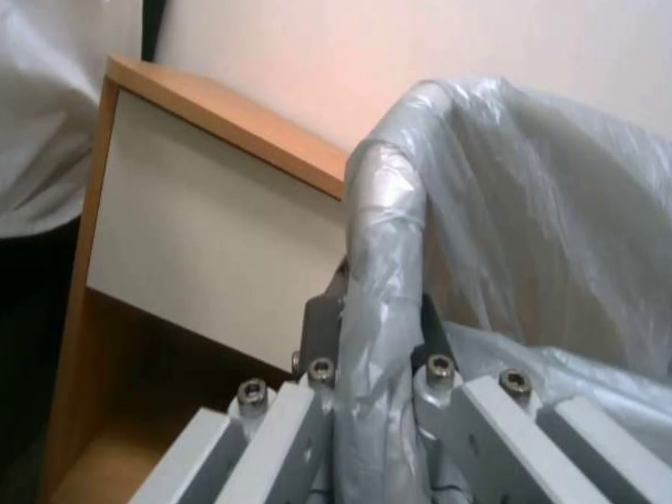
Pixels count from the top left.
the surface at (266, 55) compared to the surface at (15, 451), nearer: surface at (15, 451)
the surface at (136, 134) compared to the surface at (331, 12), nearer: surface at (136, 134)
